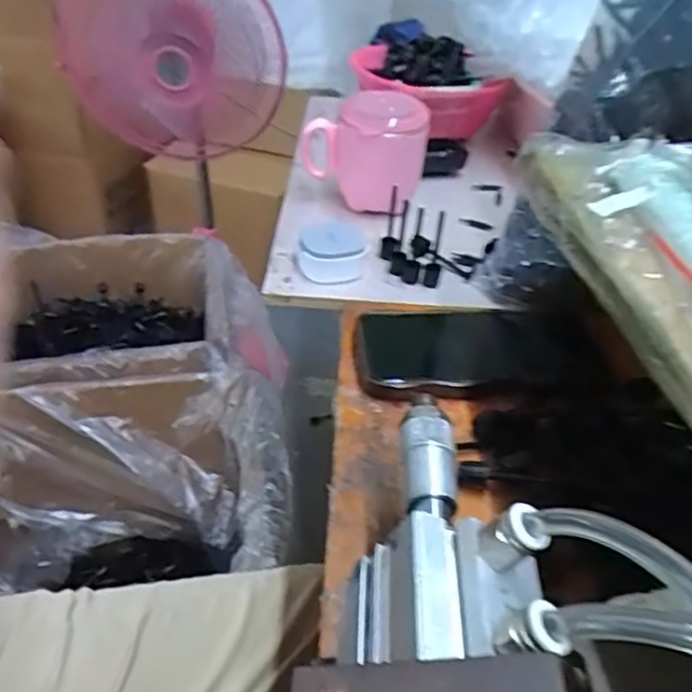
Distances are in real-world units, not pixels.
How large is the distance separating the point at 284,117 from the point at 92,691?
0.999 metres

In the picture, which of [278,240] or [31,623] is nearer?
[31,623]

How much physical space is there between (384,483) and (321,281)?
0.670ft

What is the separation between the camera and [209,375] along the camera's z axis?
77.6 centimetres

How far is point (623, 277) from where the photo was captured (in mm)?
237

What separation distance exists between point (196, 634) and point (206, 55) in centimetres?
87.1

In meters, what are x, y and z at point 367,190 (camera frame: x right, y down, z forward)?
(0.020, -0.143, 0.565)

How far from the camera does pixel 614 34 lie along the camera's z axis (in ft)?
1.409

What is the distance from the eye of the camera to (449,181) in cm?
64.5

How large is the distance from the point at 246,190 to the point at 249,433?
1039mm

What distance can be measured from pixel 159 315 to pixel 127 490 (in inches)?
13.68

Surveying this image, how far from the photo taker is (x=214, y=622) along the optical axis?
1.411 ft

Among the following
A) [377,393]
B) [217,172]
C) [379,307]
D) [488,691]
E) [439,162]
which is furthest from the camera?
[217,172]

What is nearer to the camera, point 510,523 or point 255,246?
point 510,523

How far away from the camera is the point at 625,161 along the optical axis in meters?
0.294

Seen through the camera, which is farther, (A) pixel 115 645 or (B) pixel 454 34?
(B) pixel 454 34

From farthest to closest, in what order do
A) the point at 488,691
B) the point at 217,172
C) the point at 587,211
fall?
the point at 217,172 → the point at 587,211 → the point at 488,691

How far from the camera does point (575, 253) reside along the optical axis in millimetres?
280

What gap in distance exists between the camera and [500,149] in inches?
28.06

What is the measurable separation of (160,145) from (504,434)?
91.6 cm

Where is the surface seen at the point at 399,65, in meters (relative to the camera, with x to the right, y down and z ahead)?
(0.061, -0.317, 0.692)

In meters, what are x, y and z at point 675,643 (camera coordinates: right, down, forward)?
(0.081, 0.073, 0.150)

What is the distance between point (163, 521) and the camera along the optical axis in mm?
887
